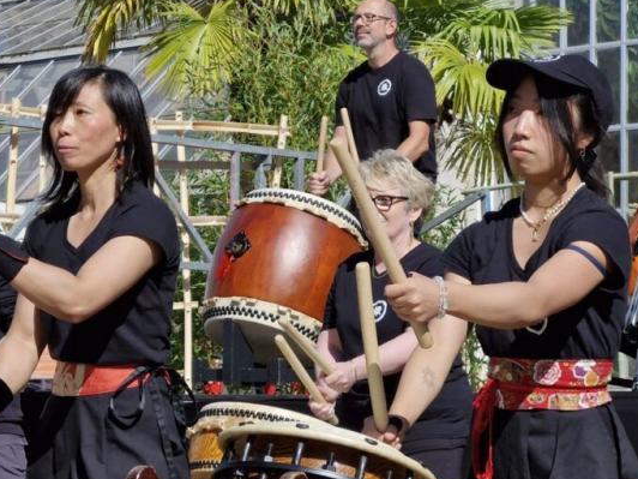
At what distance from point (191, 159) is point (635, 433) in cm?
938

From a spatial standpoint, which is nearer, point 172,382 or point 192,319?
point 172,382

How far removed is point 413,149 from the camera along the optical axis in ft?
39.8

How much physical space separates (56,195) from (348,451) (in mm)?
1634

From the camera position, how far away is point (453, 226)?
16.6 metres

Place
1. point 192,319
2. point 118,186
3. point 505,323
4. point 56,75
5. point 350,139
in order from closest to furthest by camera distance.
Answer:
point 505,323
point 118,186
point 350,139
point 192,319
point 56,75

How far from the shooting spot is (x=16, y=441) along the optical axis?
1020 cm

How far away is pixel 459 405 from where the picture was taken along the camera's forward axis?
8.63 m

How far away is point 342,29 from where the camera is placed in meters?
19.1

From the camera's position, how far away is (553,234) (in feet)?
20.8

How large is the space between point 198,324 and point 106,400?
9541 millimetres

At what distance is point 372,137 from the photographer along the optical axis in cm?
1269

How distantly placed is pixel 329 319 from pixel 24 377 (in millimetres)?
1779

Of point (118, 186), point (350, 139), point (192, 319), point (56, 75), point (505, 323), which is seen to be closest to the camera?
point (505, 323)

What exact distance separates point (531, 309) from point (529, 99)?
738 millimetres

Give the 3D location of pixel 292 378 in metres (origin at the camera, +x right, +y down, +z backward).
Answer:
(-0.12, 0.61, -11.70)

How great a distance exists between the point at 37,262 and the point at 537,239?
124cm

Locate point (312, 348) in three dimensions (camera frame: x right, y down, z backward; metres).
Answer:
(-0.02, 0.27, -6.69)

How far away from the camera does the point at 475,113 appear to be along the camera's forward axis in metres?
18.1

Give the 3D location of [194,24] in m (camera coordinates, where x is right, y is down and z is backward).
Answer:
(-0.88, -1.52, -19.06)

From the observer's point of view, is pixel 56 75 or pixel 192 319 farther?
pixel 56 75

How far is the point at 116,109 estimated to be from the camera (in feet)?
23.8

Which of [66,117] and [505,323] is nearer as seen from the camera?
[505,323]
